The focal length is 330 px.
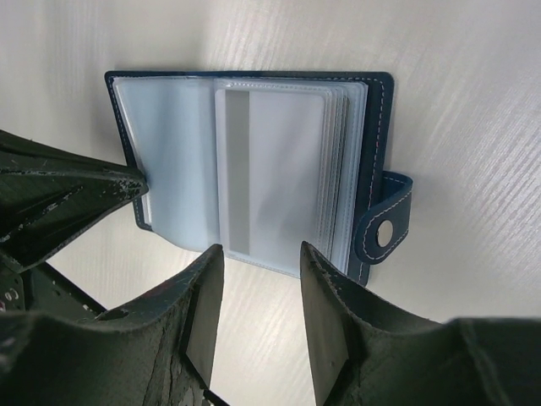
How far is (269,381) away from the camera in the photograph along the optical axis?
0.229 meters

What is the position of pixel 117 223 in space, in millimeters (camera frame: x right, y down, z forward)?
(-113, 13, 245)

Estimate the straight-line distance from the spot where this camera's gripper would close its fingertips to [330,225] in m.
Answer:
0.035

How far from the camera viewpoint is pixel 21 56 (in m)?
0.230

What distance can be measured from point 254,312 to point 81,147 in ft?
0.551

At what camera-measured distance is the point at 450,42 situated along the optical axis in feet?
0.392

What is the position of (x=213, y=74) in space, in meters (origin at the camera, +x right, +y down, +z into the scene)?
(-0.028, -0.065, 0.165)

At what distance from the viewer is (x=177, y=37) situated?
170 mm

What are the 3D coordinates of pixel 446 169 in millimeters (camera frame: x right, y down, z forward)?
(72, -15, 134)

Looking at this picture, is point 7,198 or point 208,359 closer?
point 208,359

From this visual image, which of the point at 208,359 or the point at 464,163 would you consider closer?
the point at 208,359

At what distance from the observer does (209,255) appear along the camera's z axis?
124 millimetres

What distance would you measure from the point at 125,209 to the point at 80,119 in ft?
0.223

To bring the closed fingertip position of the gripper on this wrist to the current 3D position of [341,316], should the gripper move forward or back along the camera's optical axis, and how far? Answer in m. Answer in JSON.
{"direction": "back", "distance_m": 0.076}

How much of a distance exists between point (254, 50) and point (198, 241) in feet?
0.366

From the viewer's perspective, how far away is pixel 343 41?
135mm

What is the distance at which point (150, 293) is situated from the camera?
9.0 centimetres

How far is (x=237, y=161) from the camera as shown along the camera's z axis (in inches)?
6.68

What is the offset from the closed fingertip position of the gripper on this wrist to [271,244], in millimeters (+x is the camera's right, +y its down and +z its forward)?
(4, 0, 26)

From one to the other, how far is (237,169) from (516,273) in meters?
0.133

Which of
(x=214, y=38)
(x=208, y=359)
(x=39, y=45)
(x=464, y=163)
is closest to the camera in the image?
(x=208, y=359)

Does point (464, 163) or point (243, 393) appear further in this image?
point (243, 393)

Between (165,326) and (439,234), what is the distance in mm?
124

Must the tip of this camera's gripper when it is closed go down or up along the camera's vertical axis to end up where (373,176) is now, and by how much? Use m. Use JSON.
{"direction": "up", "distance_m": 0.033}

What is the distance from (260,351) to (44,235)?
0.150 m

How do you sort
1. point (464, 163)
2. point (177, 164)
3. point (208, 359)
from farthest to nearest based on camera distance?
point (177, 164), point (464, 163), point (208, 359)

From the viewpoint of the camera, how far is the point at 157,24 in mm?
172
